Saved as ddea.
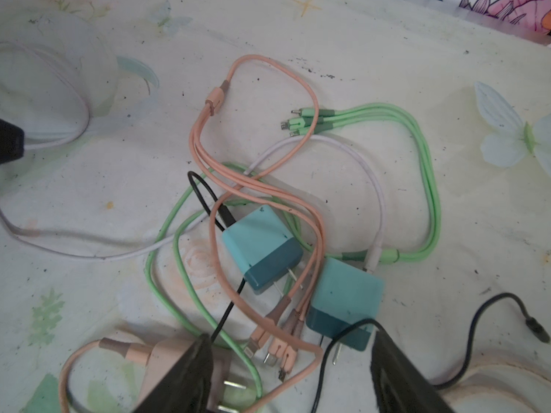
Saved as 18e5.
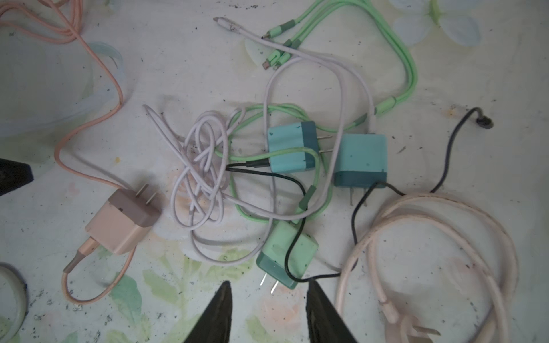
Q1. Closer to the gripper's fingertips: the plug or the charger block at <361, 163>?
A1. the charger block

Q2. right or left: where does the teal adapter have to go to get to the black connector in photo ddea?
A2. right

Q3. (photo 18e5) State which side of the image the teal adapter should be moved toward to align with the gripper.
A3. left

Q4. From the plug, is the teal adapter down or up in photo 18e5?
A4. up

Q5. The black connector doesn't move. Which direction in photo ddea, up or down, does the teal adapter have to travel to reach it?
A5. down

